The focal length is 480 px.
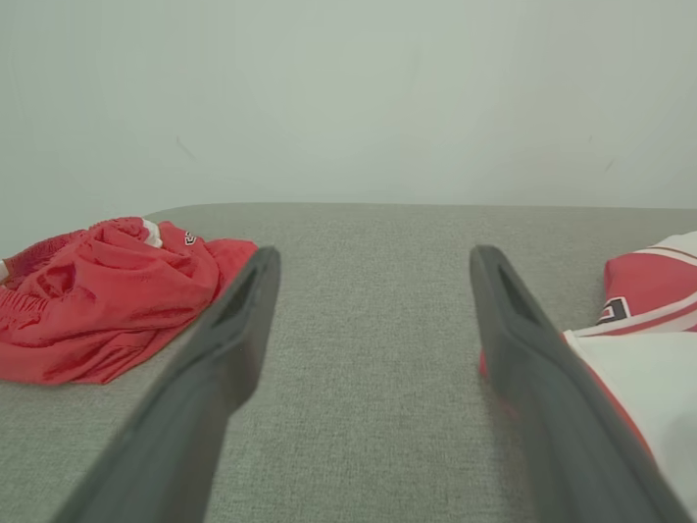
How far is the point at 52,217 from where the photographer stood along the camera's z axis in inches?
28.60

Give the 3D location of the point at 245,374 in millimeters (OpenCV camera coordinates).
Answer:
(-19, 21, 88)

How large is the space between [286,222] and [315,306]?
0.158 meters

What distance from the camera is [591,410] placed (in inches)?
2.69

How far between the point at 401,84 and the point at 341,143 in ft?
0.358

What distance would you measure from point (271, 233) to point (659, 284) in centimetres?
31.6

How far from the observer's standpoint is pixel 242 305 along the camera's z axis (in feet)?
0.305

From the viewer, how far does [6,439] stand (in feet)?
0.874

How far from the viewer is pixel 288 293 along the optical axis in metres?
0.354

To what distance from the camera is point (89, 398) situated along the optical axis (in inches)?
11.20

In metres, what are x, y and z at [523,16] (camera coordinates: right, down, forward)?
(0.210, -0.294, 0.546)

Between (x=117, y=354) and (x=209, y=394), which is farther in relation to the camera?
(x=117, y=354)

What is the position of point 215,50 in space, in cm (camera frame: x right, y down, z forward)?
(-16.9, -26.8, 59.9)

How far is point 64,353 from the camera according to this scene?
285mm

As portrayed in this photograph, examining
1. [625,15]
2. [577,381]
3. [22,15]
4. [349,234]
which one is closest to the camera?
[577,381]

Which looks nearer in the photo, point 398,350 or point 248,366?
point 248,366

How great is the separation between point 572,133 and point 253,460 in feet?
1.853

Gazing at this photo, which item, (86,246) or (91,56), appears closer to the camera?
(86,246)

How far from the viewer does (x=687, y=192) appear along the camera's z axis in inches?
24.42

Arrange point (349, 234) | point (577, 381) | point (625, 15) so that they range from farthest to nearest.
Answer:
point (625, 15) → point (349, 234) → point (577, 381)

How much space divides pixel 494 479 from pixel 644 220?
1.116 feet

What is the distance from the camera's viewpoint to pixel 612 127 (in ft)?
1.946

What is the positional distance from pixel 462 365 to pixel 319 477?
10.3 centimetres
